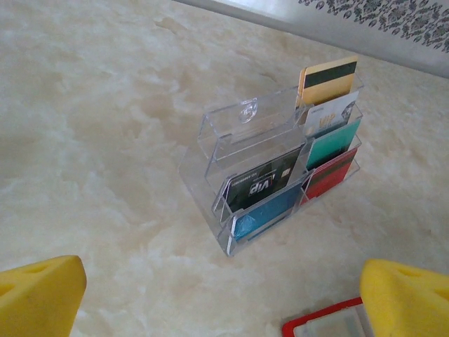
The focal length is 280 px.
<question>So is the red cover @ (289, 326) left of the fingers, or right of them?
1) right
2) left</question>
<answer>1</answer>
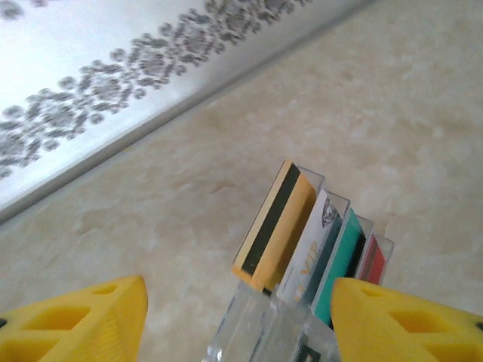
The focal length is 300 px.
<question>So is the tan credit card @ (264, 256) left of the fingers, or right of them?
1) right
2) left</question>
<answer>1</answer>
